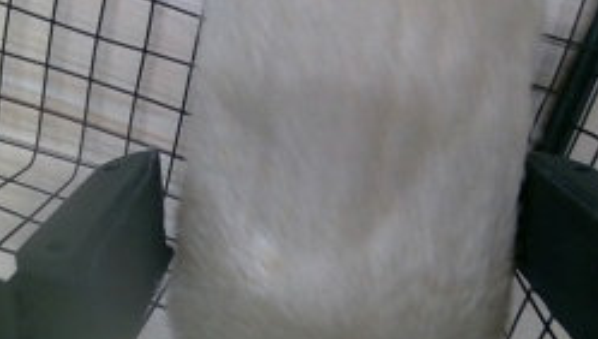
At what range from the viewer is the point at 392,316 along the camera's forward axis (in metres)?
0.08

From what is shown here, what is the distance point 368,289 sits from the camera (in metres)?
0.08

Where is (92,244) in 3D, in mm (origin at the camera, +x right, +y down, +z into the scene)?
(-28, 10, 70)

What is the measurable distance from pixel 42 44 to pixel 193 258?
0.306 ft

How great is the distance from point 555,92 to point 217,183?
0.304 feet

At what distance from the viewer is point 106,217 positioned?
7.6 centimetres

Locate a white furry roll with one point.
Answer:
(349, 162)

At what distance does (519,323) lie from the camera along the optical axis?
151 millimetres

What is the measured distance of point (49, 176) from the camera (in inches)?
6.05

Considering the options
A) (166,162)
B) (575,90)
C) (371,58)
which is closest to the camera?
(371,58)

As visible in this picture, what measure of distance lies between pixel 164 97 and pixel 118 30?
0.071ft

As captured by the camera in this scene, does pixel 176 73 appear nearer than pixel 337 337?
No

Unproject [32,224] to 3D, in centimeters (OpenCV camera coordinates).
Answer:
(-8.2, 1.7, 15.9)

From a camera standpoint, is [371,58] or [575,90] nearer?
[371,58]

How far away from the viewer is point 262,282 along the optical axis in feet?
0.26

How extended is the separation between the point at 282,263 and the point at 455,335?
3.0 centimetres

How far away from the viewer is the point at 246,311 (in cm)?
8.1

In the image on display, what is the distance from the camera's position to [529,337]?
0.15 metres
